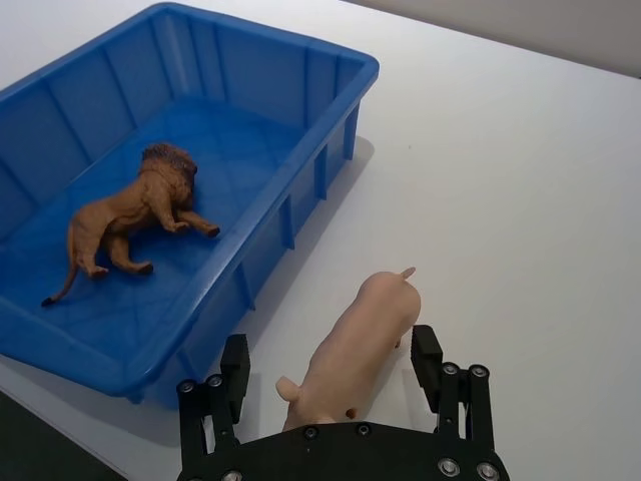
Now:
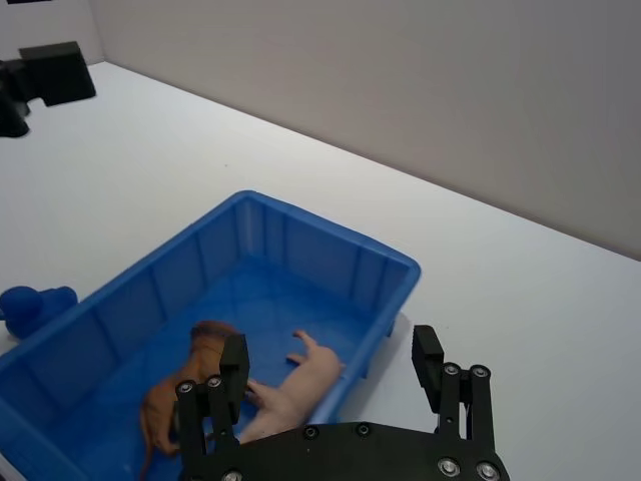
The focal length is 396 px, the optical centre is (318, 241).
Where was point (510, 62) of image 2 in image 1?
out of view
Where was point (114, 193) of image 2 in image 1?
[17, 48]
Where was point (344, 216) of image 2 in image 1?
hidden
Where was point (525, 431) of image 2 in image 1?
[501, 232]
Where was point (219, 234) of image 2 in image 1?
[139, 59]
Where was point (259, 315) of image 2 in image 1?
[201, 151]
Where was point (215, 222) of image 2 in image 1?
[129, 40]
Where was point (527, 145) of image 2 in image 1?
out of view
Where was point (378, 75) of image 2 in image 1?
out of view
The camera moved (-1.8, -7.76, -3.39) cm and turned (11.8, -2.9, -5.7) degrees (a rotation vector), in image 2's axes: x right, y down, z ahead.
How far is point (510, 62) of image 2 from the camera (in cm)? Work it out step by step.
In image 1: out of view, so can't triangulate
Estimated depth ≈ 41.4 cm
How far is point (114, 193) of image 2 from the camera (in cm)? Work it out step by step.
In image 1: (17, 48)
Lens distortion: small
Without the rotation = (17, 48) rotated by (-11.8, 2.9, 5.7) degrees = (83, 121)
Disparity in y = 121 − 193 = -72 px
Pixels from centre = 121 − 241 = -120 px
Depth = (focal length × move down − pixels from centre × move ahead) / disparity = (396 × (-7.76) − (-120) × (-3.39)) / (-72) = (-3072.96 − 406.8) / (-72) = -3479.76 / (-72) = 48.3 cm
